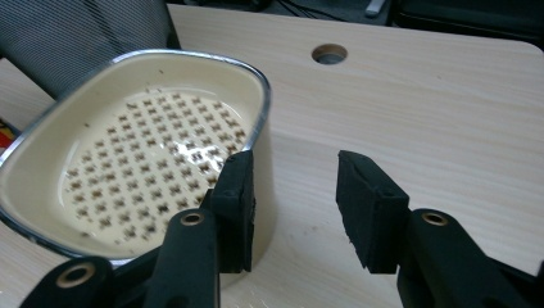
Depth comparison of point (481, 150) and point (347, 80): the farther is point (347, 80).
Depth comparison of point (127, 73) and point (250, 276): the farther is point (250, 276).
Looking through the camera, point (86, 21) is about 274 mm away.
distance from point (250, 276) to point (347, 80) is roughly 261 mm
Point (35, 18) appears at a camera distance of 259 mm.
